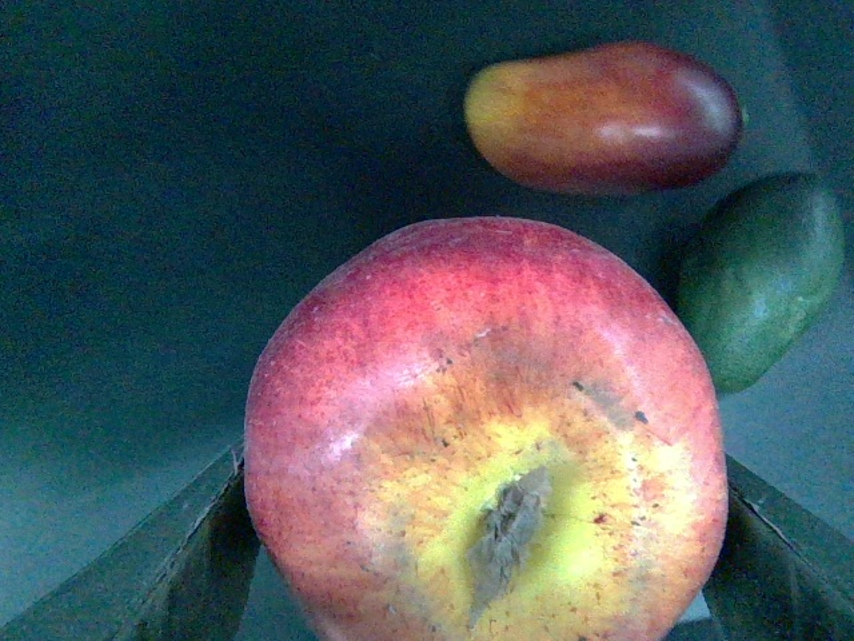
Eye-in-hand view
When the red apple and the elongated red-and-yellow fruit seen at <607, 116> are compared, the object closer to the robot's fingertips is the red apple.
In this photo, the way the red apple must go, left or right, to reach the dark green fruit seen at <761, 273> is right.
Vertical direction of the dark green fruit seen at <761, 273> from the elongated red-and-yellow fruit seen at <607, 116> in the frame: down
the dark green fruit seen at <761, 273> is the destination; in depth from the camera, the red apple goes farther
